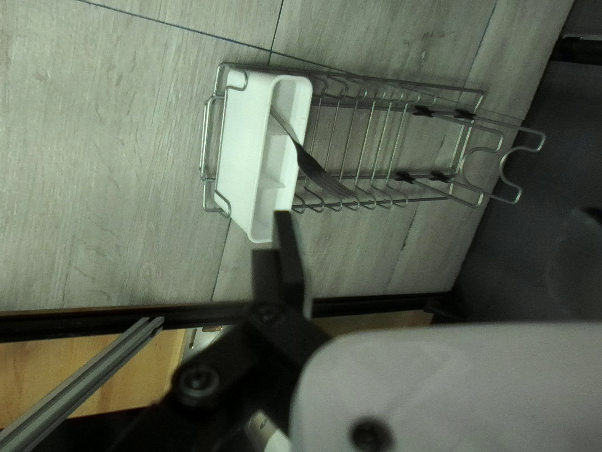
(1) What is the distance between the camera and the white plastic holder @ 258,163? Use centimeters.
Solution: 39.8 centimeters
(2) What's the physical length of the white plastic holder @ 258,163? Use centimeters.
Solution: 15.2 centimeters
